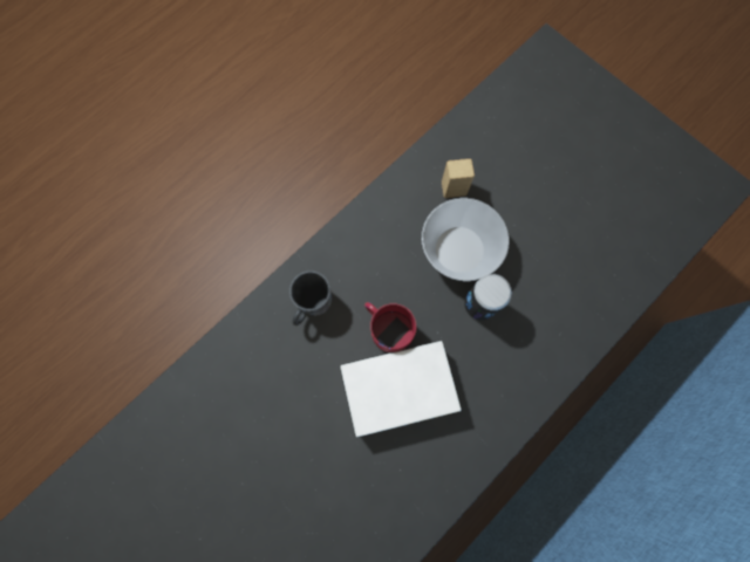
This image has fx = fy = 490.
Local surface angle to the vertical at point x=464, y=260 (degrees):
90
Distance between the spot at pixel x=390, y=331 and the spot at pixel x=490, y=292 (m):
0.221
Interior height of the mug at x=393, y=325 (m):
0.083
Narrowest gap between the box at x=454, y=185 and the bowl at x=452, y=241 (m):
0.035
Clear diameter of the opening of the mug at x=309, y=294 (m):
0.071
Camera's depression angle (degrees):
76
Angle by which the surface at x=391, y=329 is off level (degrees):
0
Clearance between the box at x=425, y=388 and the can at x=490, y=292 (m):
0.089
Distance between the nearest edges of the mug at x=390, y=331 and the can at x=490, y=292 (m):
0.114
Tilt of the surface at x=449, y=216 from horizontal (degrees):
63
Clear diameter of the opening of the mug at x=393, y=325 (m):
0.082
